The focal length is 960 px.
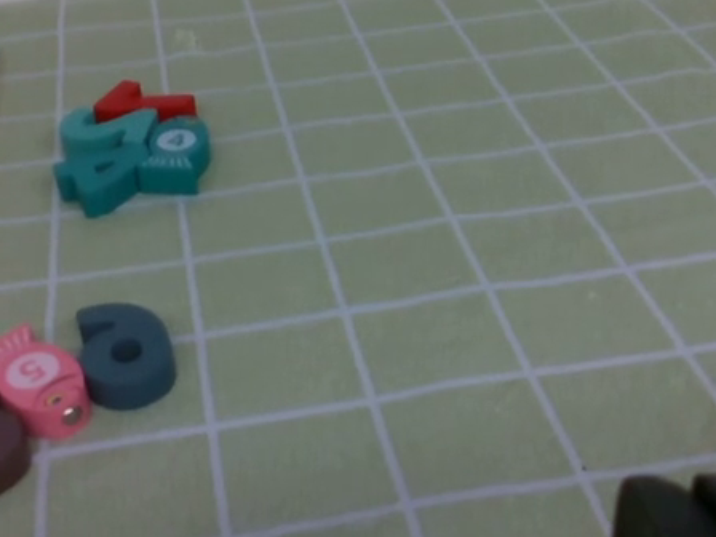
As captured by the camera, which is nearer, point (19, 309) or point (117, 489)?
point (117, 489)

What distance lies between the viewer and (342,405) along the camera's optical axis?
29.0 centimetres

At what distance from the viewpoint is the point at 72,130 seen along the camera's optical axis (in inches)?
14.70

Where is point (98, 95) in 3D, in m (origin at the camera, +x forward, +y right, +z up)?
(0.421, -0.114, 0.077)

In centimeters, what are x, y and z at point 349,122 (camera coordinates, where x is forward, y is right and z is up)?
(40.7, -0.4, 6.2)

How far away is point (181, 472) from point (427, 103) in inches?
8.37

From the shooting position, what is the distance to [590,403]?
29.3 cm

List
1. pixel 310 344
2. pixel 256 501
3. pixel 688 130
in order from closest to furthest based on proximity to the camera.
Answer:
pixel 256 501 < pixel 310 344 < pixel 688 130

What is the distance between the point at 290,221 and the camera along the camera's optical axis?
35.6 centimetres

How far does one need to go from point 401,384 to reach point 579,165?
0.451 ft

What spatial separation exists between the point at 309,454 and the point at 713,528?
184 mm

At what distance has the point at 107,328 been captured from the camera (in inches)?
11.90

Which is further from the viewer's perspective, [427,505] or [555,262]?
[555,262]

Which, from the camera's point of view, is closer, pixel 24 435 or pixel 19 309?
pixel 24 435

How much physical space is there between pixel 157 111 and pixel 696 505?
32.0cm

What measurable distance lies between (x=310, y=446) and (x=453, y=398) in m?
0.046

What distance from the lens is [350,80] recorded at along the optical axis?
17.00 inches

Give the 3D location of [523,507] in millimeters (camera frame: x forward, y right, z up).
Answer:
(264, 44, -64)

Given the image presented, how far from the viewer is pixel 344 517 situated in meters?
0.260

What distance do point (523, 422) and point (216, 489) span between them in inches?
3.59

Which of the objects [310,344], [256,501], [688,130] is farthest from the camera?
[688,130]

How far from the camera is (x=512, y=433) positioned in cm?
28.3

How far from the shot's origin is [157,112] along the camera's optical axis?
0.385m
